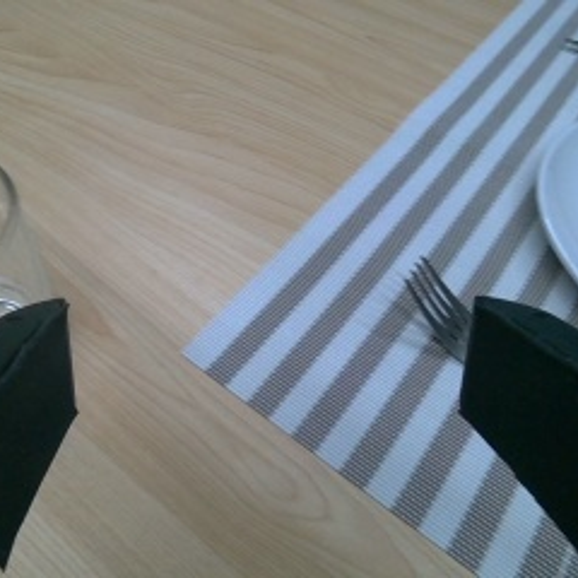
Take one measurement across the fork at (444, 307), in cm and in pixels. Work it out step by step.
Actual size ≈ 1.8 cm
Endpoints: (427, 322), (457, 297)
Size in the image = √((457 − 427)² + (322 − 297)²) = 39 px
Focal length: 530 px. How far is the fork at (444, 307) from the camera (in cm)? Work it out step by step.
Distance from the camera = focal length × actual size ÷ size in the image = 530 × 1.8 ÷ 39 = 24.5 cm
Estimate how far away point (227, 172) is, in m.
0.299
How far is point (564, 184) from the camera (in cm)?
28.0
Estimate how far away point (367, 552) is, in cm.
18.9
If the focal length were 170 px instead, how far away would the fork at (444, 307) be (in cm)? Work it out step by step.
Distance from the camera = focal length × actual size ÷ size in the image = 170 × 1.8 ÷ 39 = 7.8 cm
